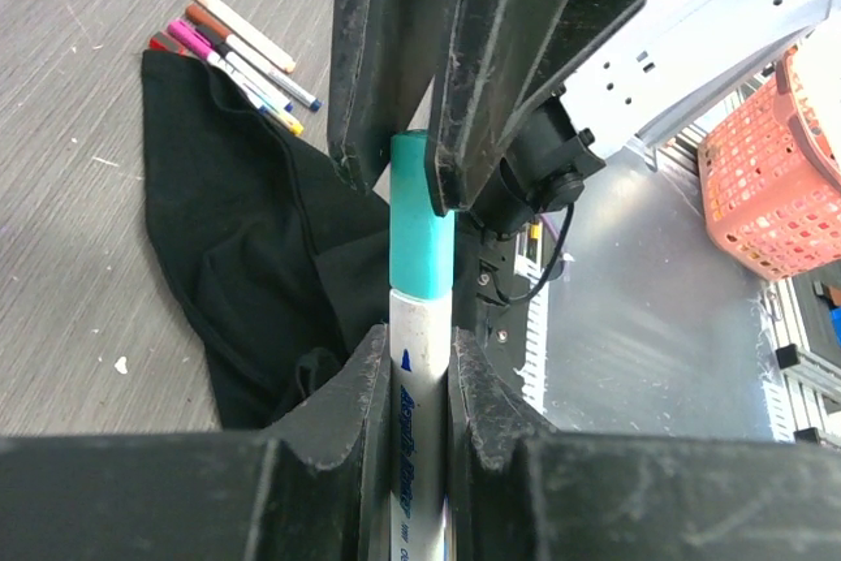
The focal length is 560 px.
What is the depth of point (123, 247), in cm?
37.7
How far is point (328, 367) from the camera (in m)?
0.358
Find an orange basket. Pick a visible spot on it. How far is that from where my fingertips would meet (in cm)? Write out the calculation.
Where the fingertips would meet: pixel (413, 343), depth ≈ 14.9 cm
Orange basket: pixel (785, 223), depth ≈ 69.8 cm
Ahead = object depth − fingertip depth = 69.8 − 14.9 = 54.9 cm
Right of the fingertips ≈ 45.7 cm
Down from the fingertips ≈ -8.3 cm
Straight-line distance = √(ahead² + right² + down²) = √(54.9² + 45.7² + (-8.3)²) = 71.9 cm
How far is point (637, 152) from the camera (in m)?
0.789
